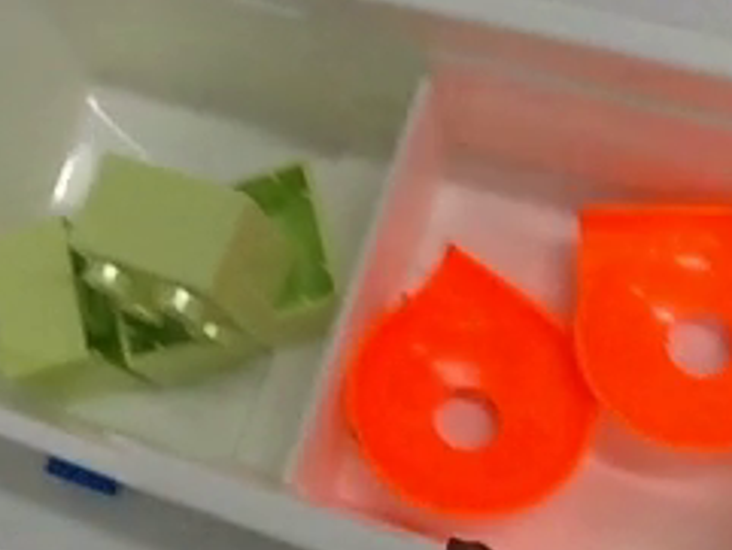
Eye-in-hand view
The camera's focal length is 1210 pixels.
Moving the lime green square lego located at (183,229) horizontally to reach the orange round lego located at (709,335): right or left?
right
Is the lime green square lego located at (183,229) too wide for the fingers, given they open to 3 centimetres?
No
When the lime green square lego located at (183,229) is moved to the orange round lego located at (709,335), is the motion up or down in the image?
down
